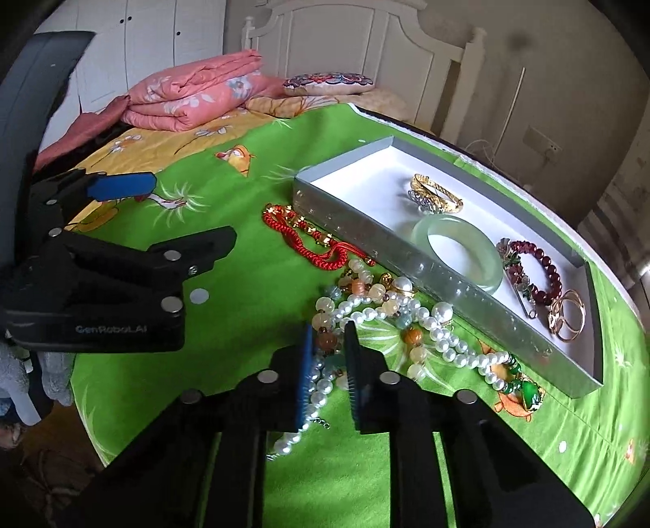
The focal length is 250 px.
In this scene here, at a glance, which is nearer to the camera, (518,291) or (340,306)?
(340,306)

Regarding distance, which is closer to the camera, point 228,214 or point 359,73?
point 228,214

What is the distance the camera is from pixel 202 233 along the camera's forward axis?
0.11 metres

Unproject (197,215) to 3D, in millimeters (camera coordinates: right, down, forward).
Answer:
(-106, -43, 182)

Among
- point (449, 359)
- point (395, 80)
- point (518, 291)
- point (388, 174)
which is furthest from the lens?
point (395, 80)

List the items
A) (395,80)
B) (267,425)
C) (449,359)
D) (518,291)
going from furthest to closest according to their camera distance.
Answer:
(395,80)
(518,291)
(449,359)
(267,425)

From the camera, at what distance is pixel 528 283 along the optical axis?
0.15 meters

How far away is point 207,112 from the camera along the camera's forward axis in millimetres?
749

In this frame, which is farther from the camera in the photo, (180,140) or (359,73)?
(359,73)

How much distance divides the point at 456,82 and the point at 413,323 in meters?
1.06

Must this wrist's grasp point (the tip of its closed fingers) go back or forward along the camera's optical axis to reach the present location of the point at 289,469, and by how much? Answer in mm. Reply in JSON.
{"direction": "back", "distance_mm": 44}

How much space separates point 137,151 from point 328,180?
863 mm

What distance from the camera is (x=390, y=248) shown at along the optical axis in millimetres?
152

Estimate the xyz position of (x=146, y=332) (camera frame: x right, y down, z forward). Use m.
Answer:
(-0.058, 0.021, 0.064)

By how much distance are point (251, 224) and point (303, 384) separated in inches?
5.49

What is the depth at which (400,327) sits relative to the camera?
0.14 metres

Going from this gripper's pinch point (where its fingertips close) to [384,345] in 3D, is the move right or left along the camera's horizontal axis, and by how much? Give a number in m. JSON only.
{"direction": "right", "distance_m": 0.030}

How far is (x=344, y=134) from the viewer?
0.32 m

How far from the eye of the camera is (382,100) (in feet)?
2.68

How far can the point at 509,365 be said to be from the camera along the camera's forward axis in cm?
12.1

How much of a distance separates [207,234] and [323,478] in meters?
0.13

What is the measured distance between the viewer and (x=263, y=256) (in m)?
0.16

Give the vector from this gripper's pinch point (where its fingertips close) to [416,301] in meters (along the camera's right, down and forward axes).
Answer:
(0.051, -0.018, 0.009)

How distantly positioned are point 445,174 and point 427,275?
17.2 centimetres

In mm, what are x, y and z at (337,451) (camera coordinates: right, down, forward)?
(5, 84, 94)

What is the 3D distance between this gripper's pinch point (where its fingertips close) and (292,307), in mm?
28

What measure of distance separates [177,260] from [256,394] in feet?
0.21
